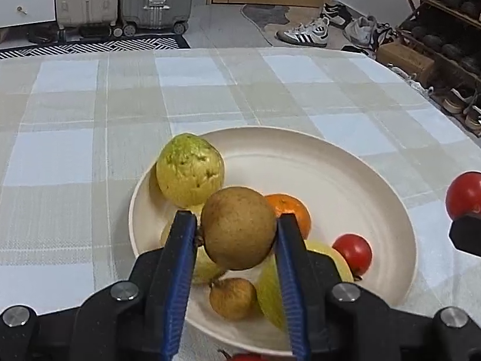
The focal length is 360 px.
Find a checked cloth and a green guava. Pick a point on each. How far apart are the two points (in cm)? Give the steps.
Checked cloth: pixel (9, 172), depth ≈ 30.3 cm
Green guava: pixel (189, 169), depth ≈ 27.2 cm
Gap across the image ≈ 18.7 cm
Depth gap = 30.3 − 27.2 = 3.1 cm
Total distance = √(gap across the image² + depth gap²) = √(18.7² + 3.1²) = 19.0 cm
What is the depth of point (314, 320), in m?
0.070
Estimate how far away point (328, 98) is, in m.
0.501
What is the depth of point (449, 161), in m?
0.410
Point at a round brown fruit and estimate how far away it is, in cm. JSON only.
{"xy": [238, 219], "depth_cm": 12.0}
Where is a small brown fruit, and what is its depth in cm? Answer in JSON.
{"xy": [233, 297], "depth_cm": 21.2}
